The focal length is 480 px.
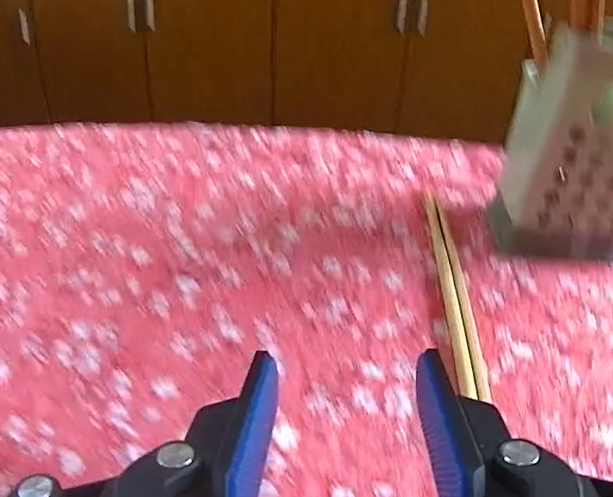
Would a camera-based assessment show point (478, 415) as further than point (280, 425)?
No

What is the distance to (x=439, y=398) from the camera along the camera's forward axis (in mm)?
95

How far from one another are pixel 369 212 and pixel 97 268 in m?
0.172

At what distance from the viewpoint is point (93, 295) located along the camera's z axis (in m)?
0.243

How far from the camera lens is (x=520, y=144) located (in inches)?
10.11

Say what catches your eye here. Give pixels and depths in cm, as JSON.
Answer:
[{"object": "table", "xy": [38, 286], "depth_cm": 24.5}, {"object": "perforated holder", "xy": [606, 162], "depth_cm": 22.8}]

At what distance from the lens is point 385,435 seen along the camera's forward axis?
0.617ft

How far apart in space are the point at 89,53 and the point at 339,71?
0.765 m

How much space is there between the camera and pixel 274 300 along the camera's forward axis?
0.246 m

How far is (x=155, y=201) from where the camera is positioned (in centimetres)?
30.8

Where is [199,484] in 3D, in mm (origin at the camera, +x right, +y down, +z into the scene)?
(-19, 39, 72)

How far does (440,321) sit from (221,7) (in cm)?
122.9

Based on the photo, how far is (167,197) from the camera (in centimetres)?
31.2

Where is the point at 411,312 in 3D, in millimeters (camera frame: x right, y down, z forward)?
(54, 33, 242)

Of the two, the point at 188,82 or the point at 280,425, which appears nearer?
the point at 280,425

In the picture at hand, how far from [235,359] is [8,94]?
1598mm

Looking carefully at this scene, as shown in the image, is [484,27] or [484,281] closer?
[484,281]

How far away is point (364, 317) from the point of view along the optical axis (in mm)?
239
